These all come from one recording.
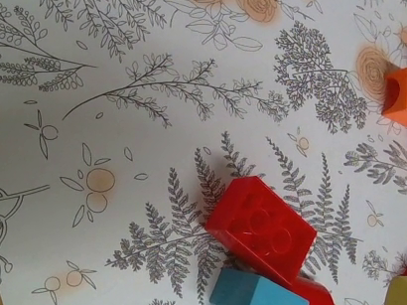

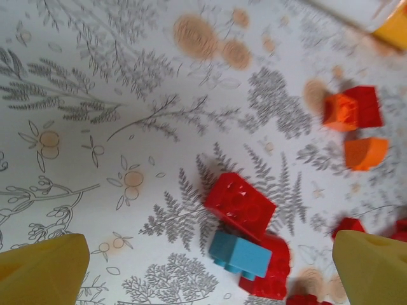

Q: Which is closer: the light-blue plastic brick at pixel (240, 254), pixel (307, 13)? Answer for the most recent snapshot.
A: the light-blue plastic brick at pixel (240, 254)
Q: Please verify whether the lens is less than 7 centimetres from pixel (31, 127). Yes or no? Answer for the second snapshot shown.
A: no
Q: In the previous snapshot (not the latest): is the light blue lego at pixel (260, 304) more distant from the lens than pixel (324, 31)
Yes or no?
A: no
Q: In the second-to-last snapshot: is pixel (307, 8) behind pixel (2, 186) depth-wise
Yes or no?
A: yes
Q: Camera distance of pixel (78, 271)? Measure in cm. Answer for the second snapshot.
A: ~8.8 centimetres
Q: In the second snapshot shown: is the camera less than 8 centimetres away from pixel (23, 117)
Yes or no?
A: no
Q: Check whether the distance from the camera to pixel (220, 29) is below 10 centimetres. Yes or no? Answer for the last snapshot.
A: no
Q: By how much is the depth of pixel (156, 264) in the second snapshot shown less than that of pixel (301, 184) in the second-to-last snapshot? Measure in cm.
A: 5.8 centimetres
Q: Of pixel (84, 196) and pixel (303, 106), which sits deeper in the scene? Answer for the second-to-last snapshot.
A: pixel (303, 106)
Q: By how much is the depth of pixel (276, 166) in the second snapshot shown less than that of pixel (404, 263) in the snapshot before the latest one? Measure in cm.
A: 3.5 centimetres
